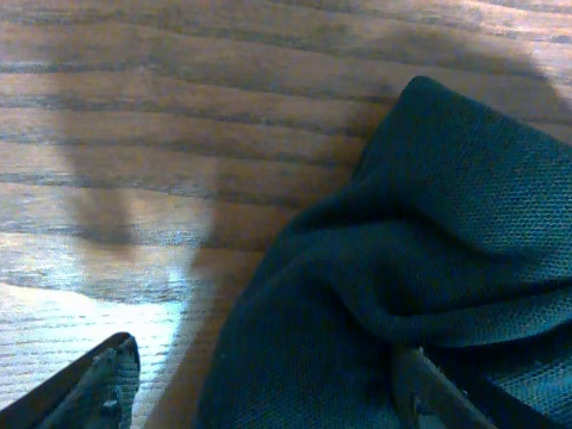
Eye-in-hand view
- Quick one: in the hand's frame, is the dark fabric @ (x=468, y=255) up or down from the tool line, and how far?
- It's 24 millimetres up in the gripper's frame.
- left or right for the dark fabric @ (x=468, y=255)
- Right for the dark fabric @ (x=468, y=255).
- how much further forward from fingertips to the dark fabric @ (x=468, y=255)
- The dark fabric @ (x=468, y=255): 6 millimetres.
